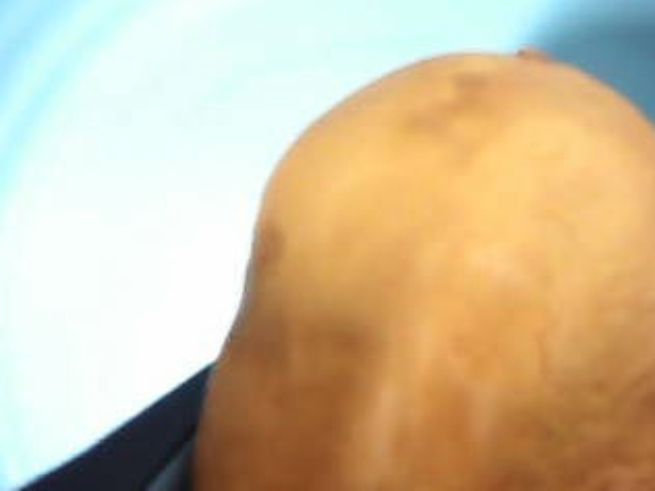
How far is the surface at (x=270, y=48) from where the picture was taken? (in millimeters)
165 mm
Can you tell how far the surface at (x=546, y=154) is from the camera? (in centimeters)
8.7 cm
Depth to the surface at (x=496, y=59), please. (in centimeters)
10.0 cm
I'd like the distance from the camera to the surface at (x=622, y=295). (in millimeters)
85 mm
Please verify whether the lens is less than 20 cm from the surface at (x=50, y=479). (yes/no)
yes
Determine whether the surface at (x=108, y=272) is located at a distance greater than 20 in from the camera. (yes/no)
no
